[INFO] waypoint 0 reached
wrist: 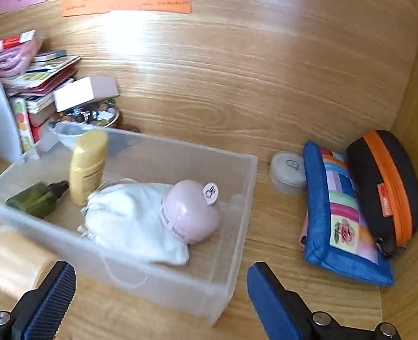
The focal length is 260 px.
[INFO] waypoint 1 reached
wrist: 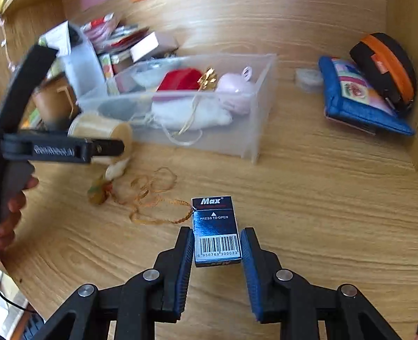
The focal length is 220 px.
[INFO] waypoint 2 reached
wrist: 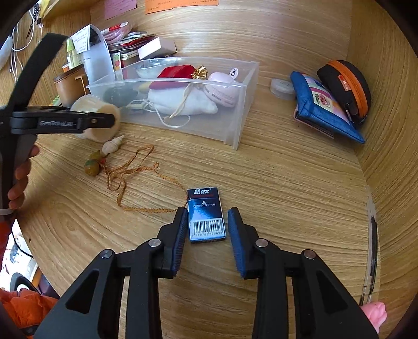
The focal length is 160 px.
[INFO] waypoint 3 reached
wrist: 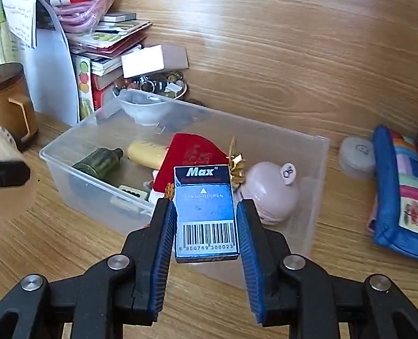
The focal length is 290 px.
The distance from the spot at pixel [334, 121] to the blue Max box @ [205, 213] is 32.9 cm.
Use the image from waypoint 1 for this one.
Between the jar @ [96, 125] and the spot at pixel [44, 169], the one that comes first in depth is the jar @ [96, 125].
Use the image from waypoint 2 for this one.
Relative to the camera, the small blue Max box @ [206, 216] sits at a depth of 12.0 cm.
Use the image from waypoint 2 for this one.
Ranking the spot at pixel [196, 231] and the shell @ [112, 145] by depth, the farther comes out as the shell @ [112, 145].
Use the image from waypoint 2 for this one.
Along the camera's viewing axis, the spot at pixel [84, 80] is 22.8 cm out.
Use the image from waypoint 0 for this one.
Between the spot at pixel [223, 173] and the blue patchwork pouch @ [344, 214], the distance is 14.3 cm.
